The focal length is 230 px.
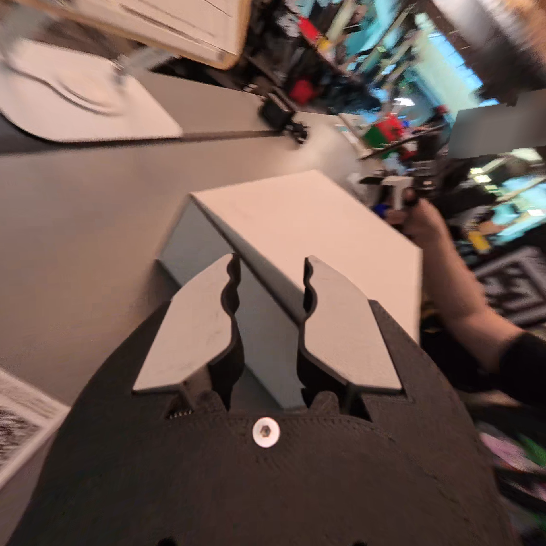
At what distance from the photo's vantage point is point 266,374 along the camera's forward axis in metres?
0.247

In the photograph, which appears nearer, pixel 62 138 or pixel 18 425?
pixel 18 425

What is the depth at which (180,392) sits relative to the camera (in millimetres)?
62

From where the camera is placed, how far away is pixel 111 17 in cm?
19.8

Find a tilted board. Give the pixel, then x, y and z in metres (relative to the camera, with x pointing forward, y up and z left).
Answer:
(183,23), at (0.259, 0.282, 0.101)

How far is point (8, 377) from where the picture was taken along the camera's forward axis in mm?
154

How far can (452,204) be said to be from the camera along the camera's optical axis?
6.716 feet

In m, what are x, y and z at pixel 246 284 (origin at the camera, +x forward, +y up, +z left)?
(0.204, -0.010, 0.023)

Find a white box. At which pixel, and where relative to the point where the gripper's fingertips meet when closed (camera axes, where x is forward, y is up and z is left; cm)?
(310, 233), offset (10.8, 3.4, -4.2)

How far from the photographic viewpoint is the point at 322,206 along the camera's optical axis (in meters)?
0.320

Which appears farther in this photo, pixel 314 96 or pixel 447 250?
pixel 314 96

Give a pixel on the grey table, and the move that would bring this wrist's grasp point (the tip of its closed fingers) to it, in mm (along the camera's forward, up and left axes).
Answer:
(74, 236), offset (78, 26, 193)

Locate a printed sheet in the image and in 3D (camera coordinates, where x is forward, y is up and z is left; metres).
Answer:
[17,425], at (0.147, -0.098, 0.164)

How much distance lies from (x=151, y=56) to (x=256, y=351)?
431 millimetres

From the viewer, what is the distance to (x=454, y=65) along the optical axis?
15.080ft

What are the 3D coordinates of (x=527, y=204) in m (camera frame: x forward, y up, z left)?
(4.675, 1.390, -5.203)

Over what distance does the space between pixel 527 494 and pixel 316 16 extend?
563.3 centimetres

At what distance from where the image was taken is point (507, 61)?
4249 mm

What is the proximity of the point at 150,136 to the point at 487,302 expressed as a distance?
1040mm

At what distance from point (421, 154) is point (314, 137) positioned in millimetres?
662
